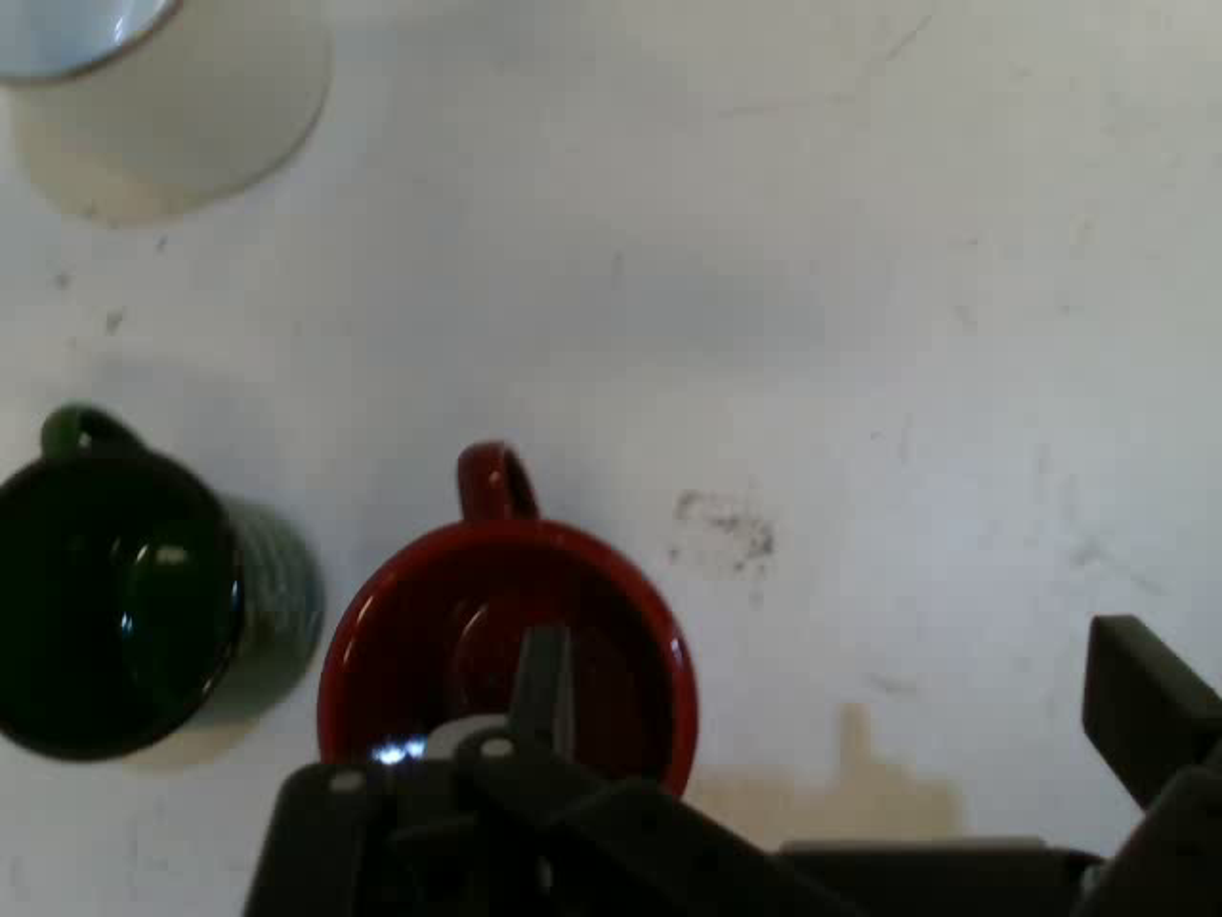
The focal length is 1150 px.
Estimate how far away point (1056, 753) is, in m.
0.349
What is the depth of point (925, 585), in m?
0.364
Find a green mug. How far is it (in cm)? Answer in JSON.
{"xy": [142, 581], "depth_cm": 39.4}
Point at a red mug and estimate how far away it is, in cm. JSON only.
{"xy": [422, 658], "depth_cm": 34.8}
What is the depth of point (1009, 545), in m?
0.362
